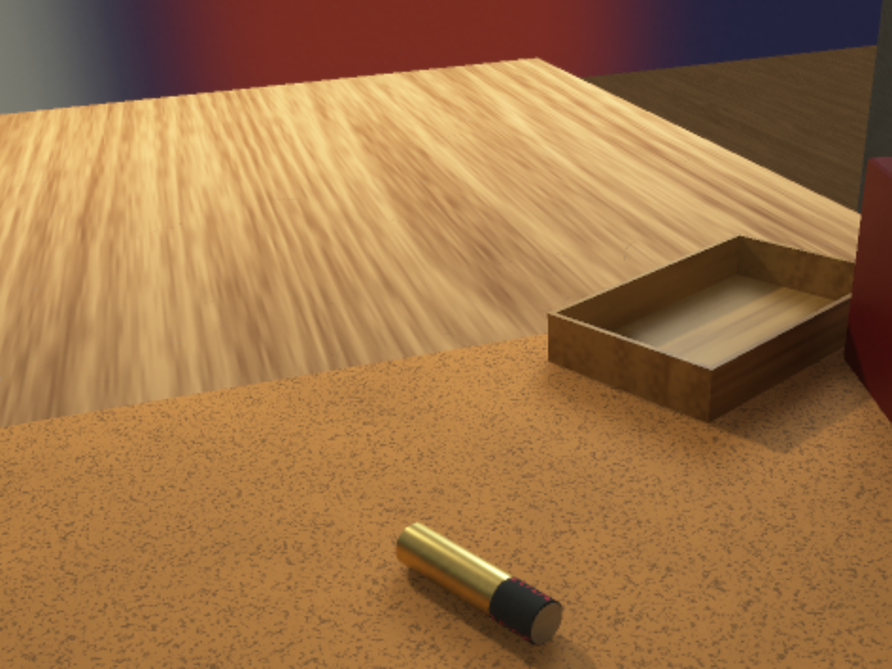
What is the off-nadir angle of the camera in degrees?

approx. 67 deg

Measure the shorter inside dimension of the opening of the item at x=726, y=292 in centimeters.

approx. 6.0 cm

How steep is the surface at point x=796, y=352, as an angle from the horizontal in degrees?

approx. 90 deg

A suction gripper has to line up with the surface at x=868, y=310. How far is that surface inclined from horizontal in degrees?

approx. 90 deg

